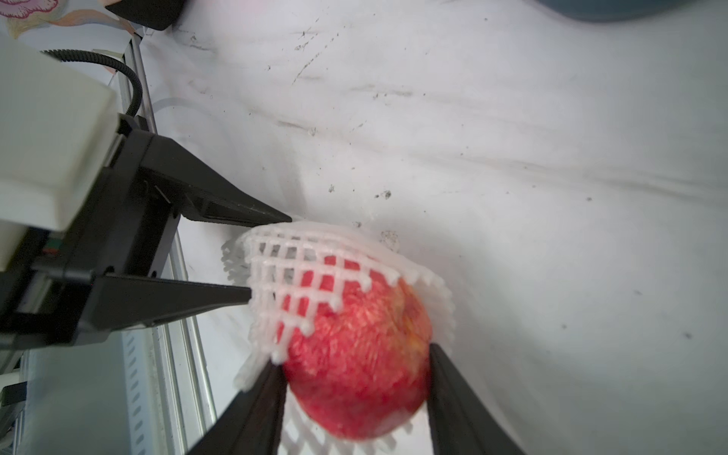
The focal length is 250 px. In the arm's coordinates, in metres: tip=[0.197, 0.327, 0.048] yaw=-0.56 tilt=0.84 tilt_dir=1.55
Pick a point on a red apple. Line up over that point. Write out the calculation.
Red apple: at (354, 374)
Going straight down, the gripper lands at: (357, 363)
Error right in the image ~ 0.011 m
Error up in the image ~ 0.003 m
Image right, in the arm's axes = (cos(yaw), sin(yaw)) = (cos(-0.56), sin(-0.56)) = (0.847, -0.531)
Image up, in the arm's axes = (-sin(yaw), cos(yaw)) = (0.531, 0.847)
Move = error right * image right + error up * image up = 0.011 * (0.847, -0.531) + 0.003 * (0.531, 0.847) = (0.011, -0.003) m
Goal = tip + move = (0.197, 0.327) + (0.011, -0.003) = (0.208, 0.324) m
Distance to move = sqrt(0.011**2 + (-0.003)**2) = 0.011 m
Already lined up (within 0.02 m)? 0.011 < 0.02, so yes
